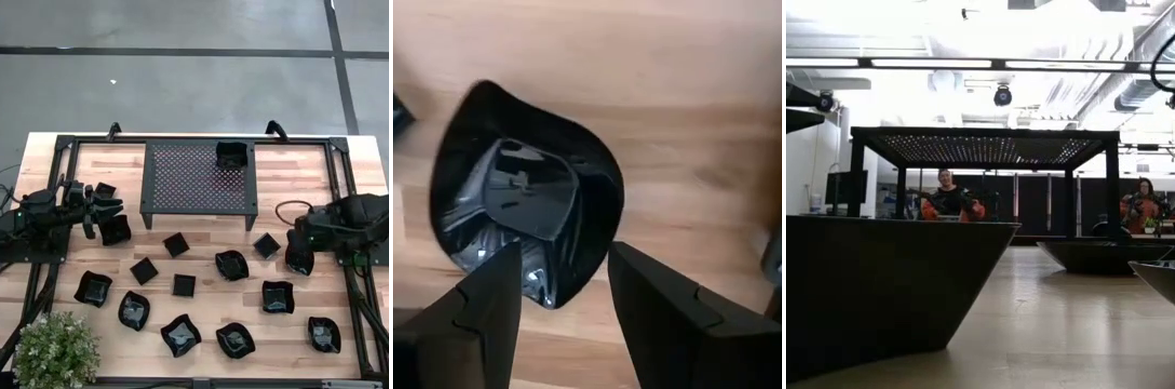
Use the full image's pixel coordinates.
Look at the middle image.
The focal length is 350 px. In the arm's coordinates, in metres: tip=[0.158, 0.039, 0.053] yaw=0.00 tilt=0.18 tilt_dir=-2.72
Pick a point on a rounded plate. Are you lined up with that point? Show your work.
Rounded plate: at (525, 200)
Where the gripper would land: (581, 173)
Error right in the picture ≈ -0.024 m
Error up in the picture ≈ -0.006 m
Picture right, in the arm's axes = (cos(yaw), sin(yaw)) = (cos(0.00), sin(0.00)) = (1.000, 0.000)
Picture up, in the arm's axes = (-sin(yaw), cos(yaw)) = (0.000, 1.000)
Move = error right × picture right + error up × picture up = -0.024 × (1.000, 0.000) + (-0.006) × (0.000, 1.000) = (-0.024, -0.006) m
New position = tip + move = (0.158, 0.039) + (-0.024, -0.006) = (0.134, 0.033) m
Distance to move = √((-0.024)² + (-0.006)²) = 0.025 m
Lined up (within 0.02 m)? 0.025 ≥ 0.02, so no
